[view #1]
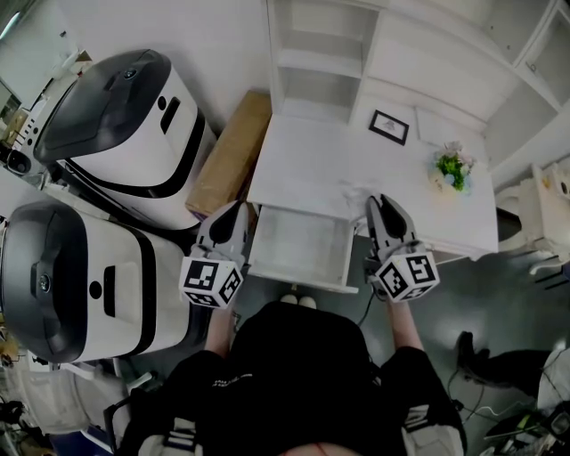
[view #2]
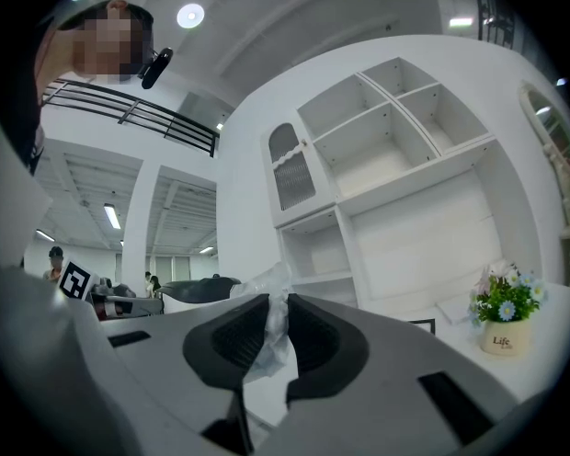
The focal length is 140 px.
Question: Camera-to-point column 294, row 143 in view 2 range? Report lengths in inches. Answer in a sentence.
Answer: The image puts point column 294, row 143 in view 2 at a depth of 24.9 inches.

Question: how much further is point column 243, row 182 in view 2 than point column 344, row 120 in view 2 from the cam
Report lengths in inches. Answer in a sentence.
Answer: Subtracting the depth of point column 344, row 120 in view 2 from that of point column 243, row 182 in view 2 gives 24.7 inches.

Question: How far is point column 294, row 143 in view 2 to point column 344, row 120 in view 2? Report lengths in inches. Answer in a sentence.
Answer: Point column 294, row 143 in view 2 and point column 344, row 120 in view 2 are 18.1 inches apart.

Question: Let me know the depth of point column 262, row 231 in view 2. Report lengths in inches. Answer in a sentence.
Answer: Measured from the camera, point column 262, row 231 in view 2 is 42.3 inches away.

